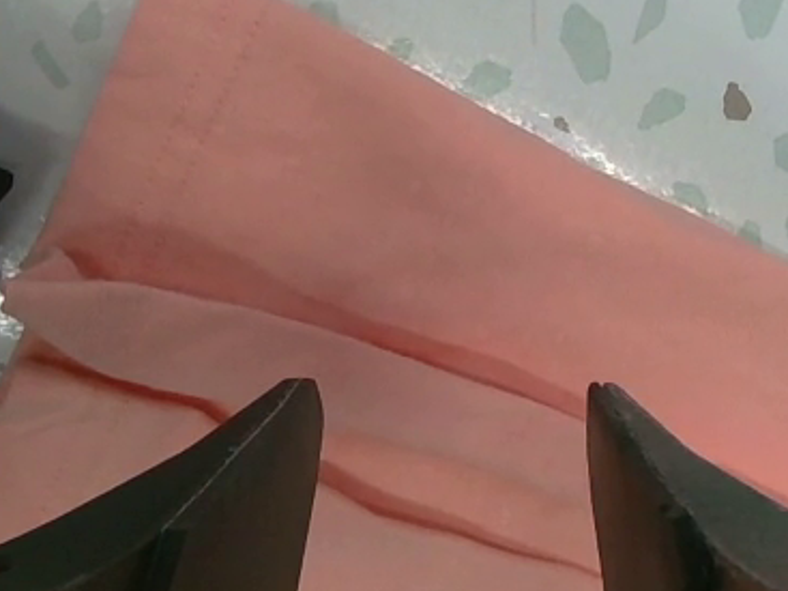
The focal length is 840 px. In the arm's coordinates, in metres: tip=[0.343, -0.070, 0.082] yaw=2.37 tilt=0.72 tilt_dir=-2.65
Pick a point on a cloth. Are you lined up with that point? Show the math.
Cloth: at (280, 209)
Spot straight below the gripper: (391, 314)
Gap right in the picture ≈ -0.026 m
Gap up in the picture ≈ 0.027 m
Picture right, in the arm's axes = (cos(yaw), sin(yaw)) = (cos(2.37), sin(2.37)) = (-0.717, 0.697)
Picture up, in the arm's axes = (-sin(yaw), cos(yaw)) = (-0.697, -0.717)
Move = gap right · picture right + gap up · picture up = -0.026 · (-0.717, 0.697) + 0.027 · (-0.697, -0.717) = (0.000, -0.037) m
New position = tip + move = (0.343, -0.070) + (0.000, -0.037) = (0.343, -0.107) m
Length of the move = √(0.000² + (-0.037)²) = 0.037 m
Lined up (within 0.02 m)? 0.037 ≥ 0.02, so no
